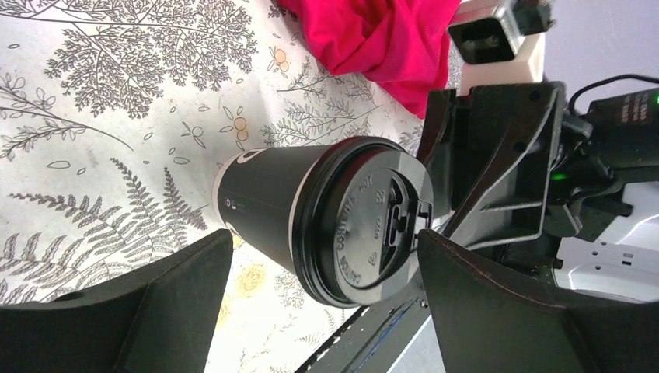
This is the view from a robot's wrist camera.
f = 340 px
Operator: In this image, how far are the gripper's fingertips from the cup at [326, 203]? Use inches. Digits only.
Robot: 0.7
